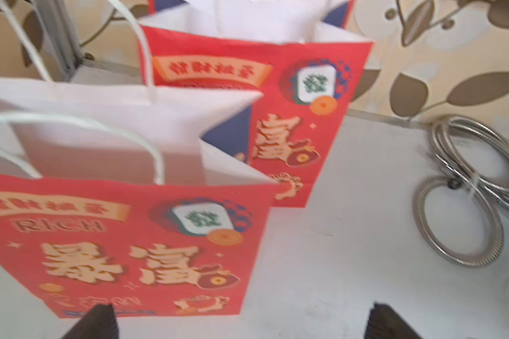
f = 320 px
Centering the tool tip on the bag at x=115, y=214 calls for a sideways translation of 0.081 metres left.
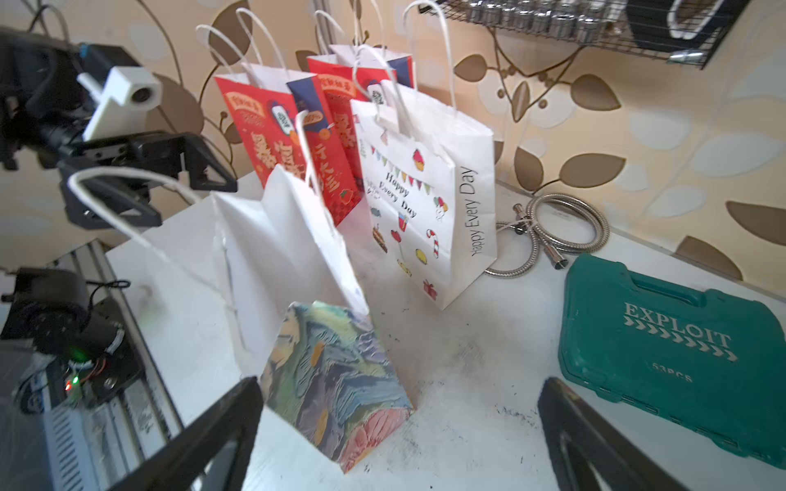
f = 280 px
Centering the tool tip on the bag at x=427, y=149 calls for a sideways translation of 0.026 metres right.
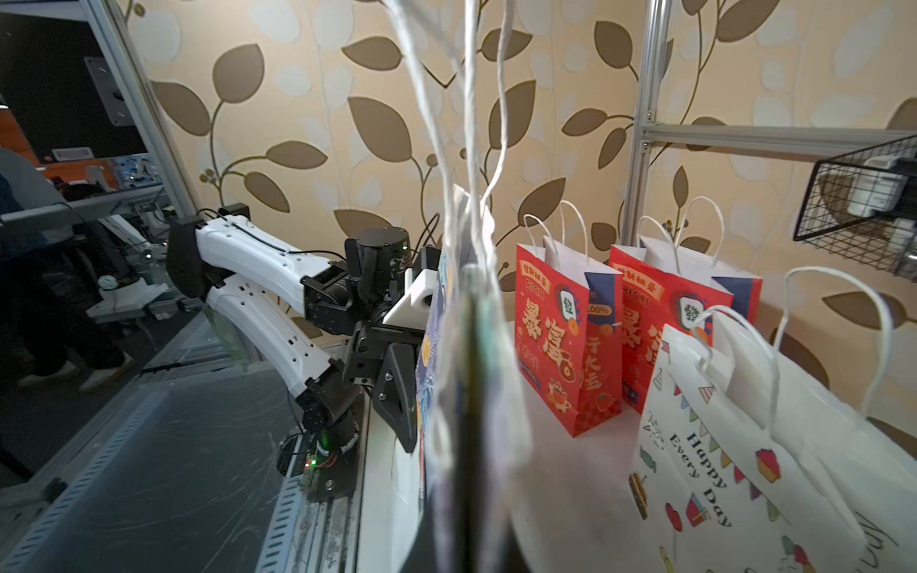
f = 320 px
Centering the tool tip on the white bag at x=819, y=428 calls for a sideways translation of 0.259 metres right.
